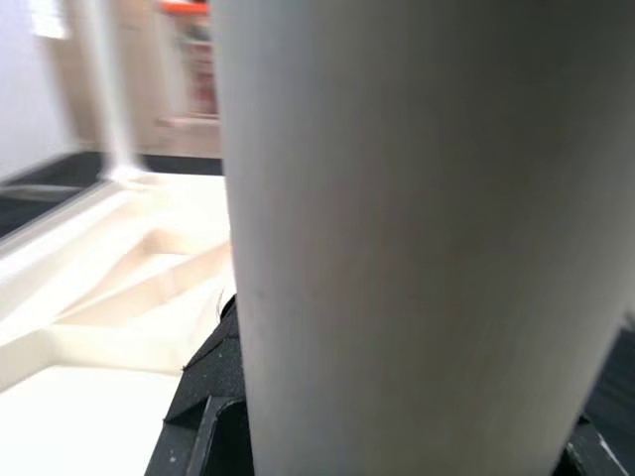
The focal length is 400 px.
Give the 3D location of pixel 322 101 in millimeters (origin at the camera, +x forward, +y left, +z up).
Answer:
(38, 0, 13)

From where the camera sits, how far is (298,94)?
0.04 metres

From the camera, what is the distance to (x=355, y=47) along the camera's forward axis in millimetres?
36

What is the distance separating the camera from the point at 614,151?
0.127 feet

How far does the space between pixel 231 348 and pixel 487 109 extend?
0.06 metres

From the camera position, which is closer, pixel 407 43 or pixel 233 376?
pixel 407 43

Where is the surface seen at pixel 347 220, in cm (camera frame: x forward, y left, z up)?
(4.2, -0.3, 0.2)

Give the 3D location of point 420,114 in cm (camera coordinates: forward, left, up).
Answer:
(3.7, -0.9, 1.1)

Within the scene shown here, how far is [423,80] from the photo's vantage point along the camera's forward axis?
36 millimetres

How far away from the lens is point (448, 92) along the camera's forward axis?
0.04m

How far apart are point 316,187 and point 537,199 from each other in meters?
0.02

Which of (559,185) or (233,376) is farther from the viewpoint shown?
(233,376)

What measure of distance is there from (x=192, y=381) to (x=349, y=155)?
0.05m

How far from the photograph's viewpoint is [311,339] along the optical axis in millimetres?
49

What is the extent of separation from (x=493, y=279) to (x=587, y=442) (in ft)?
0.13

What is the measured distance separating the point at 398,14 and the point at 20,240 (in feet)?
1.50

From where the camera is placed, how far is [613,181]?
0.04 m

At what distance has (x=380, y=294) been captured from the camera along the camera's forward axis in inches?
1.75

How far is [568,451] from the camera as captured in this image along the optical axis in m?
0.06
